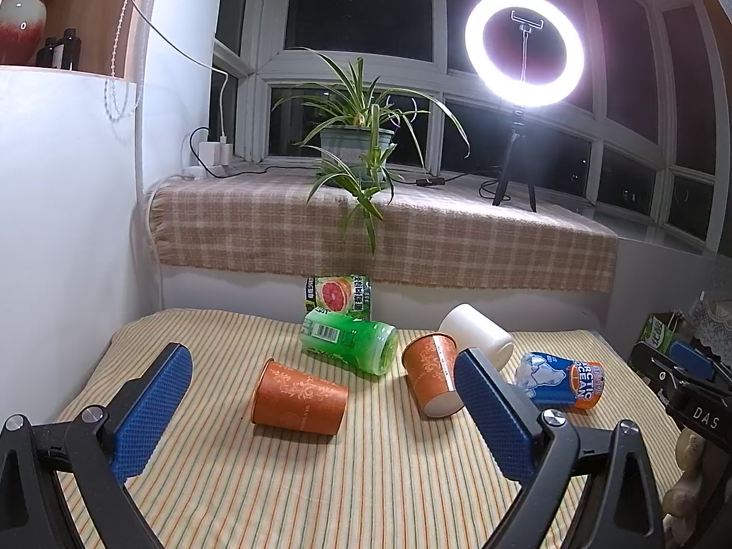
the green bottle at pixel 366,345, width
Measure in millimetres. Digits only.

54

Measure the green bottle at pixel 366,345 for me, longest side. Measure in millimetres. Digits only.

126

Roughly how far is the orange paper cup at pixel 291,399 from the green bottle at pixel 366,345 in the actual scene in millimetres? Digits only.

126

Is the green bottle at pixel 366,345 nearer the camera than the orange paper cup at pixel 291,399, or is it the reverse?

orange paper cup

